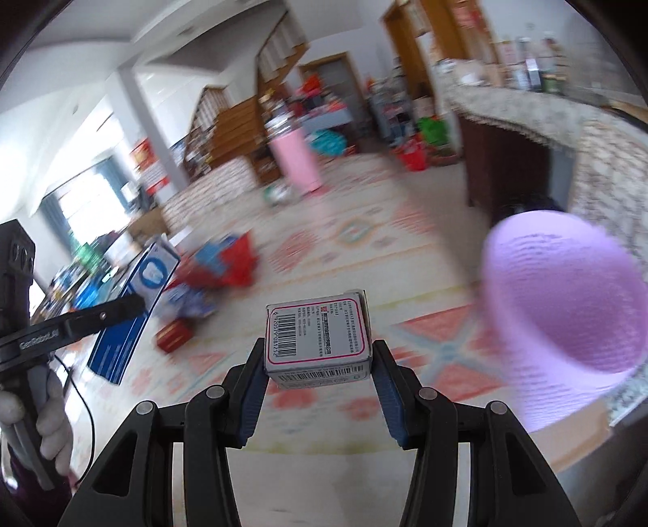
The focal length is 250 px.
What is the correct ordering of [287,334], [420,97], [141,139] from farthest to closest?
[420,97]
[141,139]
[287,334]

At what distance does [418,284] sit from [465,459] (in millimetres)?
164

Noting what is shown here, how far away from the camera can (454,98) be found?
102.3 centimetres

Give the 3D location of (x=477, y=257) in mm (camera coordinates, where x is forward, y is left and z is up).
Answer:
(1195, -889, 123)

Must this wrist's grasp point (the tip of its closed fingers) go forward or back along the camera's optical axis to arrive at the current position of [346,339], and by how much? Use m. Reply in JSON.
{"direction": "back", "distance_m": 0.029}

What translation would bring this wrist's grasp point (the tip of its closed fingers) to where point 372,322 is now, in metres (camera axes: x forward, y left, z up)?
(0.085, -0.046, -0.002)

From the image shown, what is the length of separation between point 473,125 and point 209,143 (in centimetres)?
409.2

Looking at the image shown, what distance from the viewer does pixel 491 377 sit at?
0.14 meters

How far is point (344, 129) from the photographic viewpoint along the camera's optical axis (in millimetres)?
2576

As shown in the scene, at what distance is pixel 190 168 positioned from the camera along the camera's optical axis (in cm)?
312.4

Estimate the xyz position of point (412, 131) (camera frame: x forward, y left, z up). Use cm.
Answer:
(310.6, -141.7, 225.5)

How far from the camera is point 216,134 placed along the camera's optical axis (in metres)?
3.61

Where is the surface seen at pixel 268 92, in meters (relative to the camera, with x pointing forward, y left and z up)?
(2.428, 0.635, 2.342)

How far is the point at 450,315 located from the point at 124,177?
725.8cm

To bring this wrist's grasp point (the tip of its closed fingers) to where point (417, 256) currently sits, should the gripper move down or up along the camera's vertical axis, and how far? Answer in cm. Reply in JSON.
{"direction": "up", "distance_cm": 6.1}

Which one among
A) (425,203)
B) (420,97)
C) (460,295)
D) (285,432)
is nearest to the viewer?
(285,432)

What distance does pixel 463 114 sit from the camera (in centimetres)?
102.6

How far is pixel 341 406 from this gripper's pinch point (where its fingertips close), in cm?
7.0

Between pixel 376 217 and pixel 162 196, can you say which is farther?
pixel 162 196

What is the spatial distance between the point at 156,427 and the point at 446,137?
3.16 meters

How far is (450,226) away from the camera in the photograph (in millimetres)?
1468

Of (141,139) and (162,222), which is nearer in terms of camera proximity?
(162,222)

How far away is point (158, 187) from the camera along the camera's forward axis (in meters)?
2.48

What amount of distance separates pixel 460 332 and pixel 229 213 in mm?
674

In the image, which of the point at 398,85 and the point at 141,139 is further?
the point at 398,85

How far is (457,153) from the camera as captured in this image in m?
2.16

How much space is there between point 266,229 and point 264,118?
280.5cm
